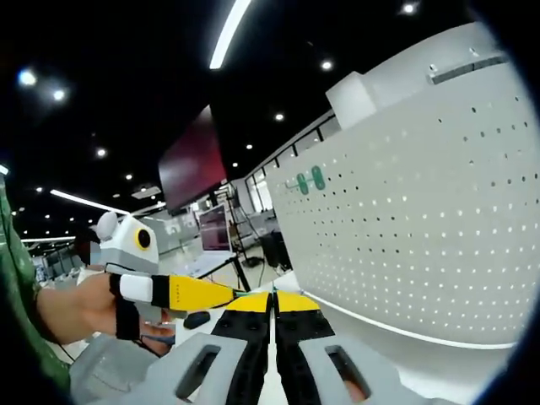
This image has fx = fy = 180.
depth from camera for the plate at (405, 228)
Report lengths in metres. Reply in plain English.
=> Along the camera's viewing axis, the plate at (405, 228) is 0.191 metres out.
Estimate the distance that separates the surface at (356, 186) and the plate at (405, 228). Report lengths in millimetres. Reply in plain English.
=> Straight-line distance, the surface at (356, 186) to the plate at (405, 228): 98 millimetres.
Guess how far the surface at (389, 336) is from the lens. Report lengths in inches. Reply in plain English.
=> The camera sees the surface at (389, 336) at a depth of 8.4 inches.
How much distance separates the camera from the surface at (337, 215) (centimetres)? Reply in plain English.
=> Relative to the camera, the surface at (337, 215) sits at a depth of 30.5 centimetres.
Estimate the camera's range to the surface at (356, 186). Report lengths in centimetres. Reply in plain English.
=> The z-distance from the camera to the surface at (356, 186) is 25.1 centimetres.
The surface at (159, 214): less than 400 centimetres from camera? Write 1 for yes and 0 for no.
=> 0
